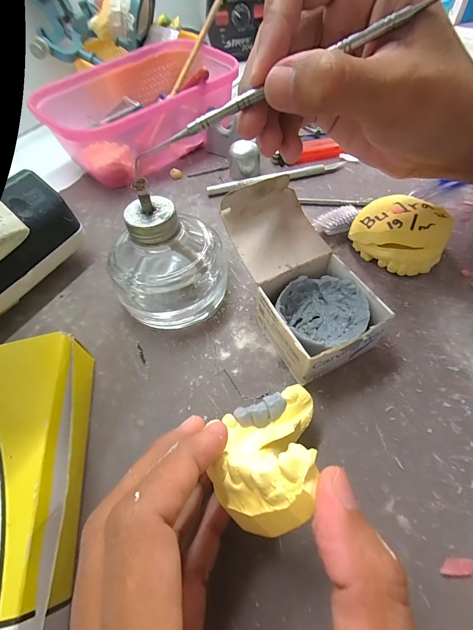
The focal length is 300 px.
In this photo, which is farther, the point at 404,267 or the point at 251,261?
the point at 404,267

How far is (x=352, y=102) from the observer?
12.1 centimetres

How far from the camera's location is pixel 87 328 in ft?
0.68

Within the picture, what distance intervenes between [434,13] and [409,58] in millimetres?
21

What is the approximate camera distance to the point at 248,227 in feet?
0.60

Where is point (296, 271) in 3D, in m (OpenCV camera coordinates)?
(0.036, -0.026, 0.178)

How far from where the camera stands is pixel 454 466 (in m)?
0.14

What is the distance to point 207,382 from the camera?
17.7 centimetres

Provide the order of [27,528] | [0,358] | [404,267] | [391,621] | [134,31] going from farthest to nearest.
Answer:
[134,31] > [404,267] > [0,358] > [27,528] > [391,621]

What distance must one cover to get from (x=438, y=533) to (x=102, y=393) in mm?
181

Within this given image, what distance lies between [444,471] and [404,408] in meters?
0.03

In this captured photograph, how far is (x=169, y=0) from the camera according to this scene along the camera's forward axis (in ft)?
1.89

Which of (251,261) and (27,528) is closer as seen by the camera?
(27,528)

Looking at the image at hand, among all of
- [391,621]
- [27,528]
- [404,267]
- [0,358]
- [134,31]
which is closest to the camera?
[391,621]

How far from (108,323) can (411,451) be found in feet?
0.64

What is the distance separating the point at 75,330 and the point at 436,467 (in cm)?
22.7

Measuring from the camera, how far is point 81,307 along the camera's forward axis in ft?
0.71

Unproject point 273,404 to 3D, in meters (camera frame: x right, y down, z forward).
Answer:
(0.018, 0.043, 0.145)

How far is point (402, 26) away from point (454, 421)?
18.3 centimetres

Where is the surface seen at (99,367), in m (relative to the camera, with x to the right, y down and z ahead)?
(-0.086, 0.033, 0.188)

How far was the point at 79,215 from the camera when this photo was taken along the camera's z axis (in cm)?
28.2

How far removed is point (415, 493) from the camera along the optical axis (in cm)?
13.9
